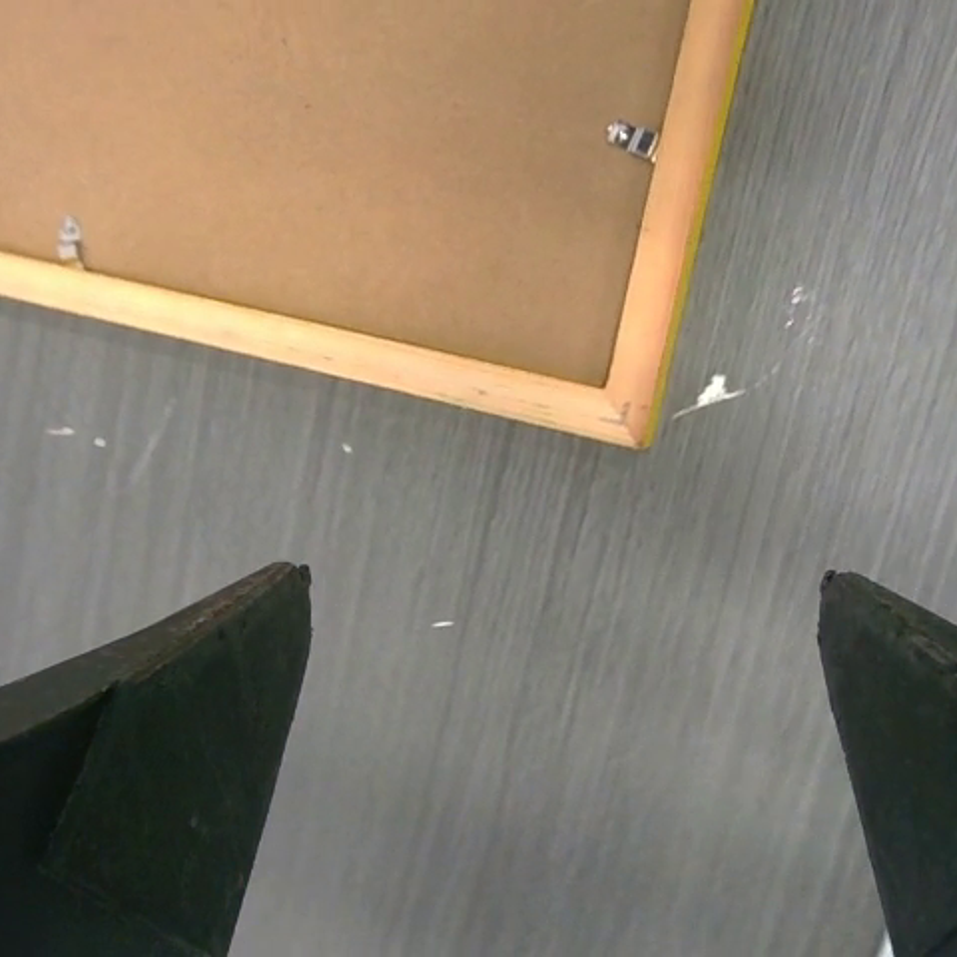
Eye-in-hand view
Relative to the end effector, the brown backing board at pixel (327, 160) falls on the left.
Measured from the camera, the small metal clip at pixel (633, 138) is 26 centimetres away.
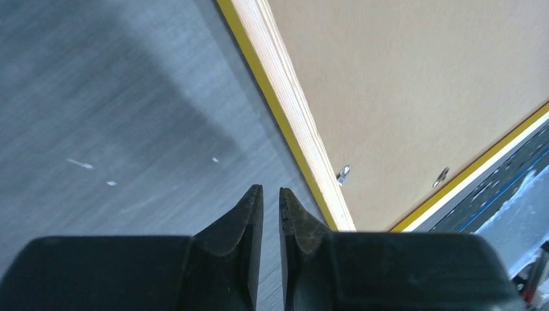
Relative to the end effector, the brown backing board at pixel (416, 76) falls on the right.
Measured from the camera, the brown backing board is 20 centimetres away.
